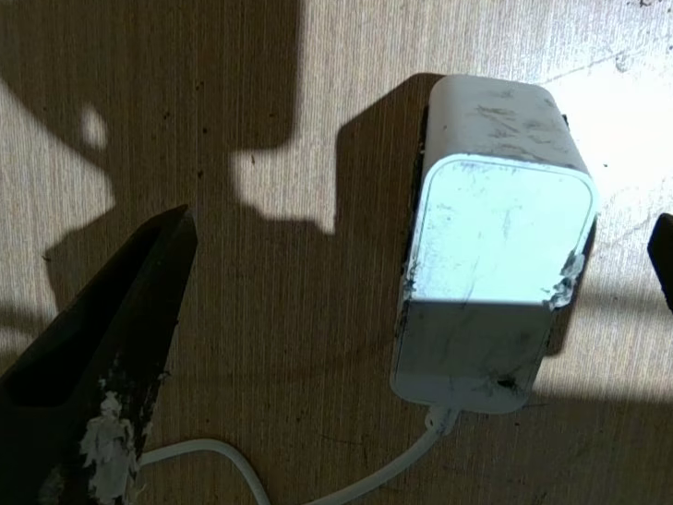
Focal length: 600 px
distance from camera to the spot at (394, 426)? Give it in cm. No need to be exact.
18 centimetres
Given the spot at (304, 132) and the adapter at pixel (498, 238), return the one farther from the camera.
the spot at (304, 132)
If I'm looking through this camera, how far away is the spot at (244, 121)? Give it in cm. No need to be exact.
16 centimetres
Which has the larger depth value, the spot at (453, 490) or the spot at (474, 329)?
the spot at (453, 490)
